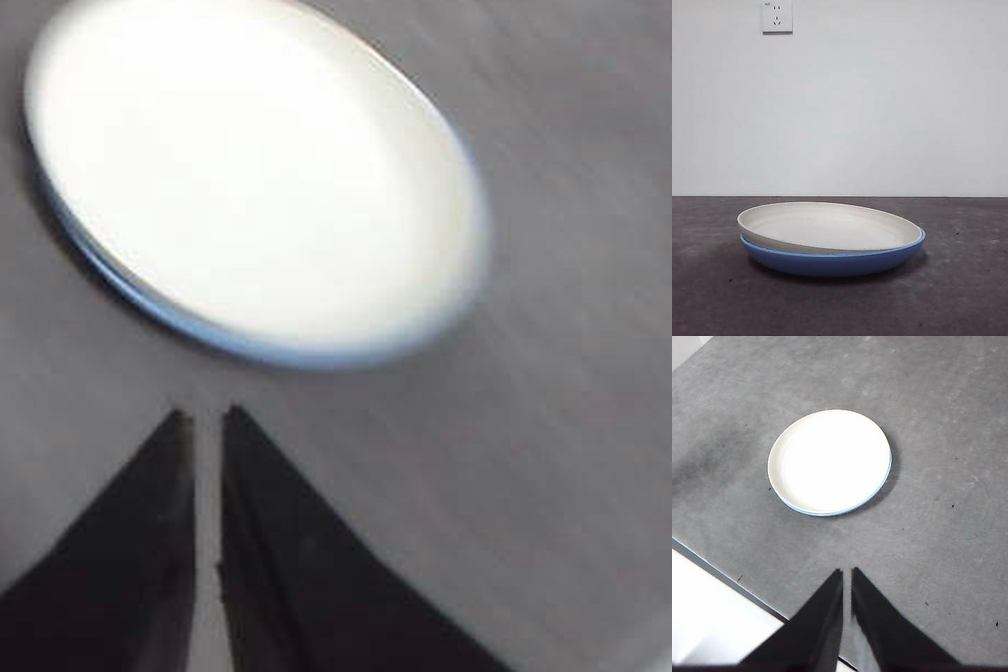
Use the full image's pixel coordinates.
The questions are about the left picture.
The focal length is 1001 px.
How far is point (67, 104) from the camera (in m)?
0.47
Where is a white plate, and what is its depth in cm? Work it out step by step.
Position in the image: (250, 165)
Endpoints: (39, 39), (464, 310)
Apparent size = √((464 − 39)² + (310 − 39)²) = 504 px
Actual size ≈ 23.3 cm
Distance = focal length × actual size ÷ apparent size = 1001 × 23.3 ÷ 504 = 46.3 cm
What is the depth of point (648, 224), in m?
0.51
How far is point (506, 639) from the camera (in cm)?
36.1
